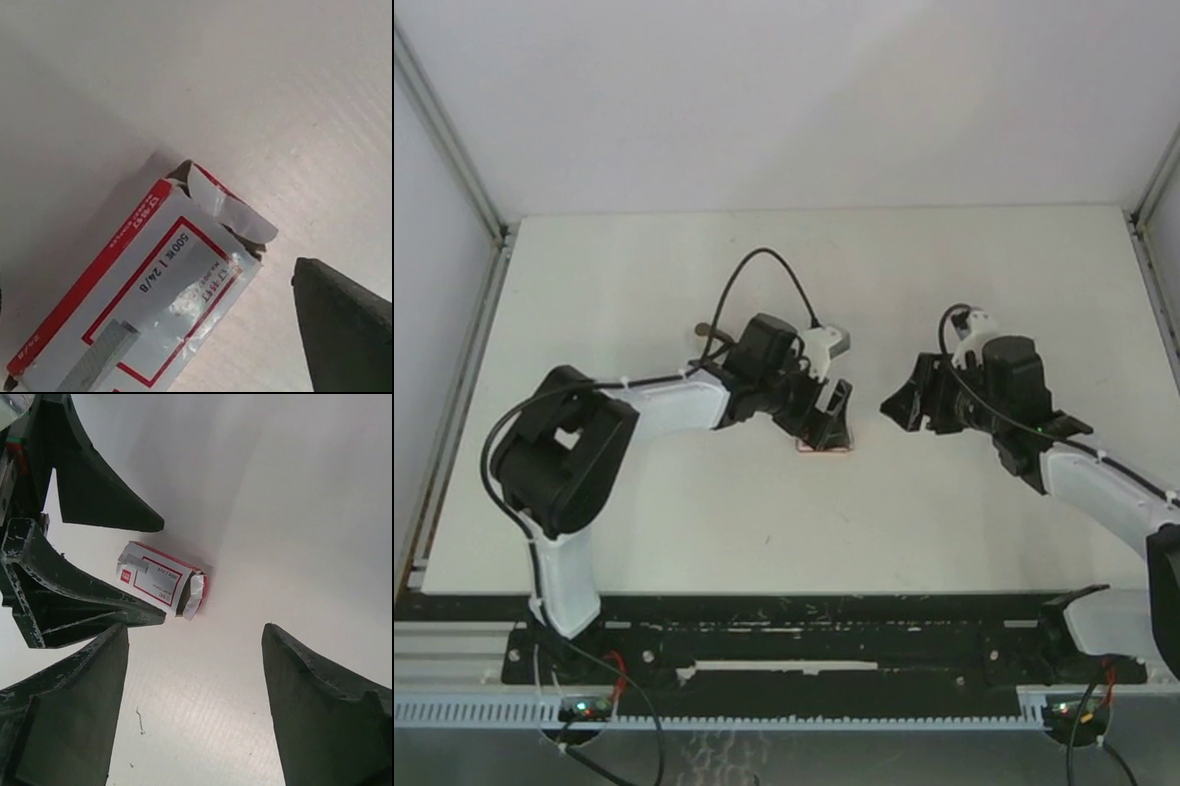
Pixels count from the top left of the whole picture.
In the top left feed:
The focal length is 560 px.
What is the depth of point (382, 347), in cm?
9.3
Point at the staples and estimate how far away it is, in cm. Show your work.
Location: (138, 313)
Opposite edges: (88, 266), (197, 352)
Apparent size = √((197 − 88)² + (352 − 266)²) = 139 px
True size ≈ 3.9 cm
Distance = focal length × true size / apparent size = 560 × 3.9 / 139 = 15.7 cm
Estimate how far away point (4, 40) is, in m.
0.147
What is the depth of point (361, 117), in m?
0.188
